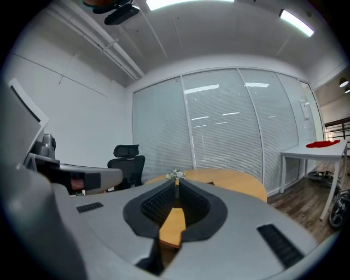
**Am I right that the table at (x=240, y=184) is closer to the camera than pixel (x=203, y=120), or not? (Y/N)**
Y

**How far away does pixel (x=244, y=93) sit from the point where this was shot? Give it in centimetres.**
98.9 centimetres

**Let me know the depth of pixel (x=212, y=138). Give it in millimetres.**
1092 millimetres

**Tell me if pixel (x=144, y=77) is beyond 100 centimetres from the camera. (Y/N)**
Y

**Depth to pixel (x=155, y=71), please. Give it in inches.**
55.2 inches

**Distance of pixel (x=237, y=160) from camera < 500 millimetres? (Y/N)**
N

